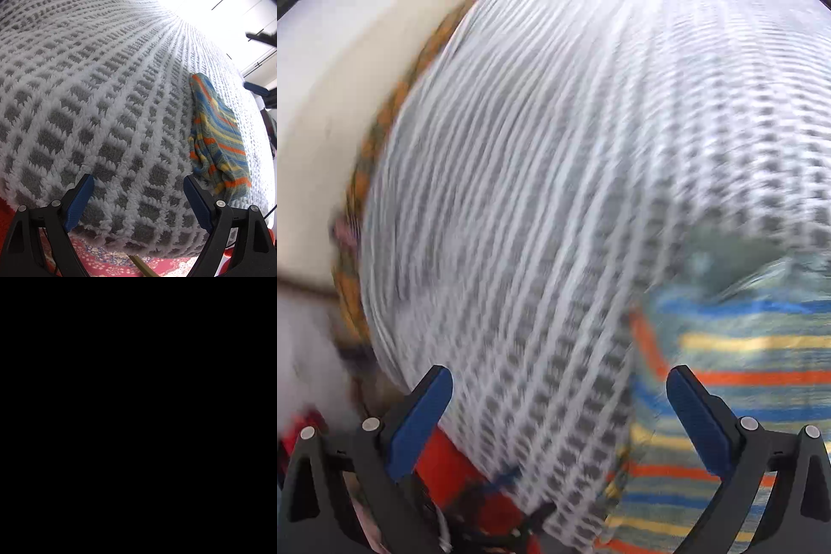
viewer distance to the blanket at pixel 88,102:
125 mm
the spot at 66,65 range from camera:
134 mm
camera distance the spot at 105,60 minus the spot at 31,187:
94 mm
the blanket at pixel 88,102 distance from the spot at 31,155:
77 mm
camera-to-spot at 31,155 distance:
85 mm
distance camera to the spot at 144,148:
136 mm
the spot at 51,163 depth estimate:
92 mm
